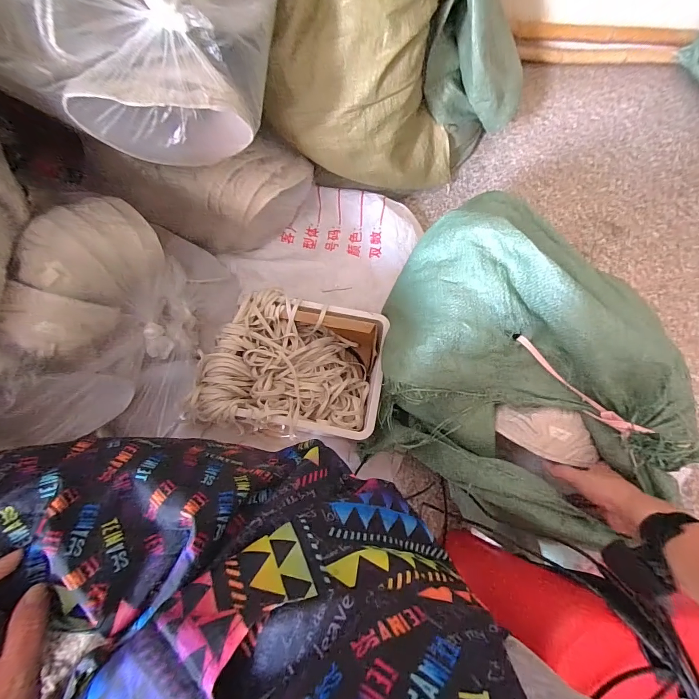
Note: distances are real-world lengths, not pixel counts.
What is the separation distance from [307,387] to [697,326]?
97.6 cm

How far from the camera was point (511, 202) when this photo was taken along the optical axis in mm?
595

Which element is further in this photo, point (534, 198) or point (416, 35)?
point (534, 198)

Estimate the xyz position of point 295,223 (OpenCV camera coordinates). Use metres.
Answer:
(-0.141, -0.331, 0.905)

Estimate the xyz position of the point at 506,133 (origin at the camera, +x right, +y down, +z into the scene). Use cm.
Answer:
(47.3, -65.3, 104.0)

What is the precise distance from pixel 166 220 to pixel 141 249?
1.029 ft

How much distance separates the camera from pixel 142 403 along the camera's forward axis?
0.64 meters

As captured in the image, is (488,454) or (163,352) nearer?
(488,454)

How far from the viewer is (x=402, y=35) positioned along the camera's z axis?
0.65 m

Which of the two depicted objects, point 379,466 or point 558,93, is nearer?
point 379,466

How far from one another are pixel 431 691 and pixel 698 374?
1.06 metres

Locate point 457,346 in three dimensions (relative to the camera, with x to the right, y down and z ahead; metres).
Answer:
(0.155, -0.005, 0.494)

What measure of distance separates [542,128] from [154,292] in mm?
1186

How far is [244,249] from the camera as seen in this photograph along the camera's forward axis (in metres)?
0.90

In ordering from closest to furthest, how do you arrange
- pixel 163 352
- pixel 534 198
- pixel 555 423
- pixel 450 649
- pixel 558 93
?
pixel 450 649, pixel 555 423, pixel 163 352, pixel 534 198, pixel 558 93

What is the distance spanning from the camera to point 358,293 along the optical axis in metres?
0.86

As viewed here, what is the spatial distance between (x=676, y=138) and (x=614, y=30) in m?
0.39

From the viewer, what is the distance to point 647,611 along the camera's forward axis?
1.181 ft

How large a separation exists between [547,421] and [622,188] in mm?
878

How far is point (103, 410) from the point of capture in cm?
57.9

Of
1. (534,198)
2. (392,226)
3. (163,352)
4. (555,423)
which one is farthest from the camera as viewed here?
(534,198)

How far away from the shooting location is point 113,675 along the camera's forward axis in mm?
229

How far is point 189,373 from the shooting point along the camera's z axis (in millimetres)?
729
